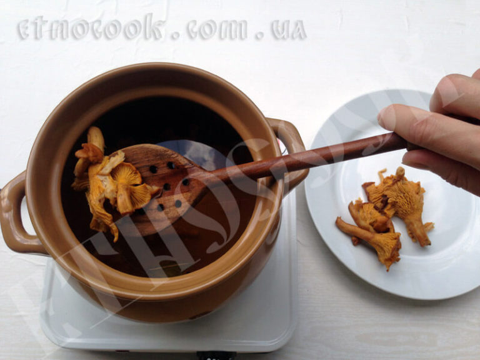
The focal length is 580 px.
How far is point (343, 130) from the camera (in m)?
0.673
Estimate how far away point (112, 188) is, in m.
0.506
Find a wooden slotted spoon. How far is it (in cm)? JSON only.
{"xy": [199, 180], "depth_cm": 52.4}
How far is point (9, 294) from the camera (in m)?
0.628
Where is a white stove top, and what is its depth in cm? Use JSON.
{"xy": [200, 334], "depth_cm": 55.4}
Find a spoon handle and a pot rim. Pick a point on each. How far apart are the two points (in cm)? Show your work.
Spoon handle: pixel (312, 159), depth ≈ 48.5 cm
Pot rim: pixel (159, 284), depth ≈ 45.6 cm
Gap in the image plane ≈ 15.9 cm
Depth gap = 48.5 - 45.6 = 2.9 cm
Total distance = sqrt(gap in the image plane^2 + depth gap^2) = sqrt(15.9^2 + 2.9^2) = 16.2 cm
